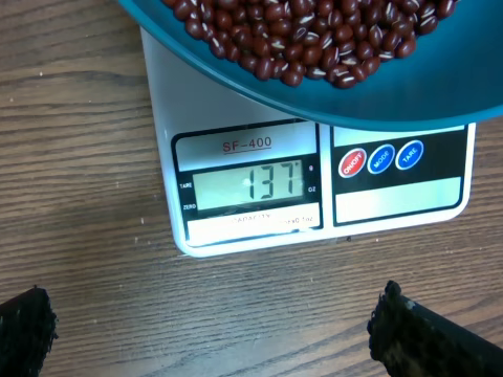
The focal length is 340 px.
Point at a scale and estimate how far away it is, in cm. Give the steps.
Location: (280, 179)
Opposite edges: (158, 140), (442, 220)
Size in the image = sqrt((442 - 158)**2 + (220 - 140)**2) = 295 px
True size ~ 15.0 cm
Distance from the camera = focal length * true size / size in the image = 340 * 15.0 / 295 = 17.3 cm
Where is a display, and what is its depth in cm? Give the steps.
Location: (247, 184)
Opposite edges: (195, 192), (302, 177)
Size in the image = sqrt((302 - 195)**2 + (192 - 177)**2) = 108 px
True size ~ 5.2 cm
Distance from the camera = focal length * true size / size in the image = 340 * 5.2 / 108 = 16.4 cm
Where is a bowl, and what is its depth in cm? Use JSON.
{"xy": [476, 73], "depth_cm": 10.1}
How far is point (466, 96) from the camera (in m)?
0.090
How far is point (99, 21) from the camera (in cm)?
16.4
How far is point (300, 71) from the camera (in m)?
0.127
